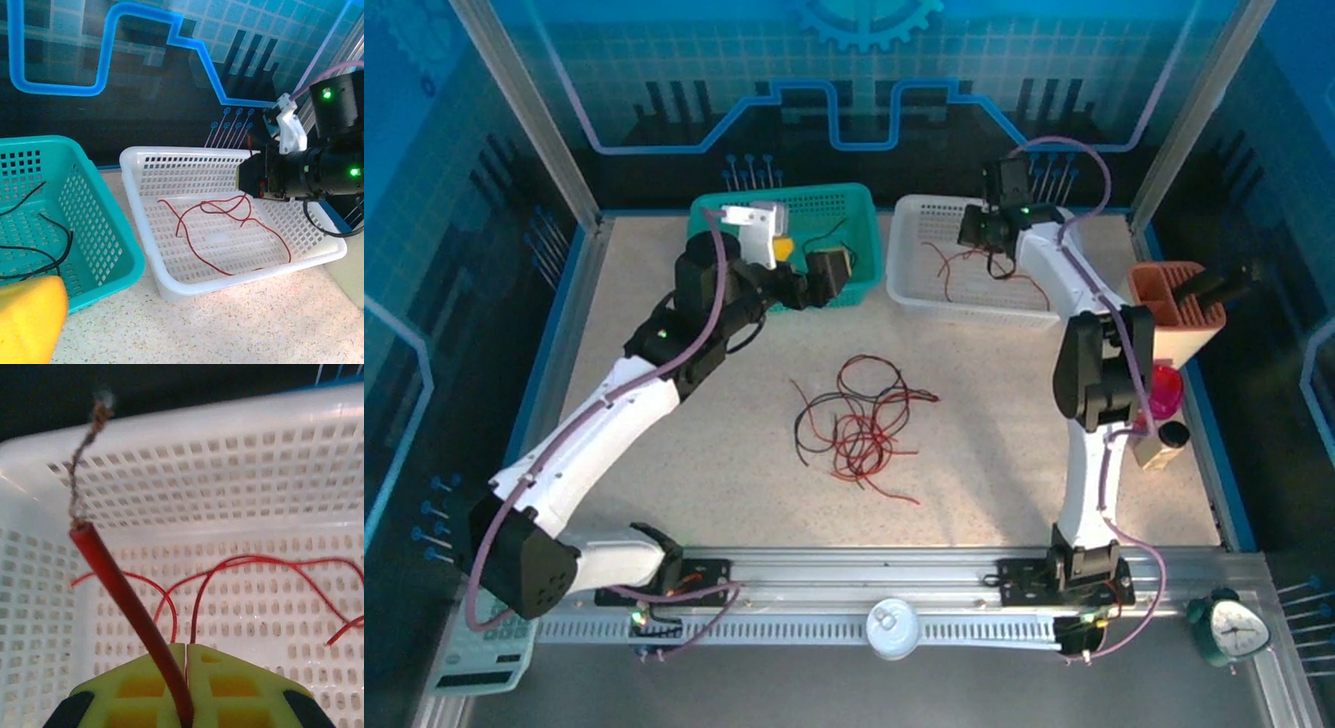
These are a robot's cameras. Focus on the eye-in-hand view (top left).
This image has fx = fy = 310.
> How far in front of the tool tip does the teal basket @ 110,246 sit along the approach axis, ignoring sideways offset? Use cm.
24.5
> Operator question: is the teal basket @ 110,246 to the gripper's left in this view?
Yep.
